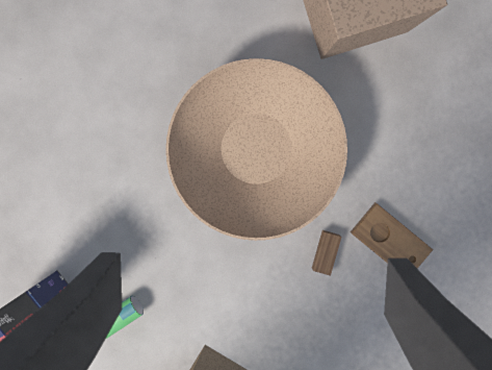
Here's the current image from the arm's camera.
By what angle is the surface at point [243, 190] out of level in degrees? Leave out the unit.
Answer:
40
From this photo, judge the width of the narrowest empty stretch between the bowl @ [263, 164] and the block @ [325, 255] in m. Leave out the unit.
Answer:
0.039
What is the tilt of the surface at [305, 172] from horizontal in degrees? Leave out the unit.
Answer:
42
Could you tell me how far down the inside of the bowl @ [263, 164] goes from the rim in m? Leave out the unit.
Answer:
0.046
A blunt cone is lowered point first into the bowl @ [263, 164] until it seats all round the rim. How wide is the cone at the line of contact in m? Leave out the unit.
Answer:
0.149
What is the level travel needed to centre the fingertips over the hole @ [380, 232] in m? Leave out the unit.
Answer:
0.125
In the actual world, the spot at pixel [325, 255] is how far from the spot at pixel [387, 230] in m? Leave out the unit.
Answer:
0.065
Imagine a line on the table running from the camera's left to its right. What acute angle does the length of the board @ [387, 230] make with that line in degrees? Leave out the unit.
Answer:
39
